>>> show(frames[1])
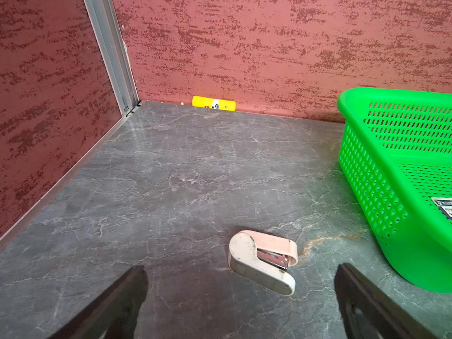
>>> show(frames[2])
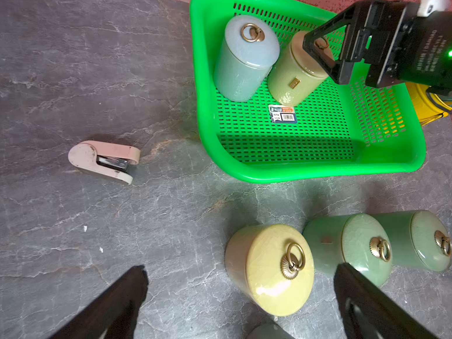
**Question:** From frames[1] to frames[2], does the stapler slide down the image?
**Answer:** no

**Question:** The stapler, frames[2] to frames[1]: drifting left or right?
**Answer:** right

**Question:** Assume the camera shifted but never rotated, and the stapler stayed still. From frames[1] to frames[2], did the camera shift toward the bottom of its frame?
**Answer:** yes

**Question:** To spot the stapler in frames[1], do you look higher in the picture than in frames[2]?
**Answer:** no

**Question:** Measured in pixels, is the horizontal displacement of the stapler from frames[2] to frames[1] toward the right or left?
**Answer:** right

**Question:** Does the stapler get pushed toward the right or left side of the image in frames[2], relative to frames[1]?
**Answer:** left

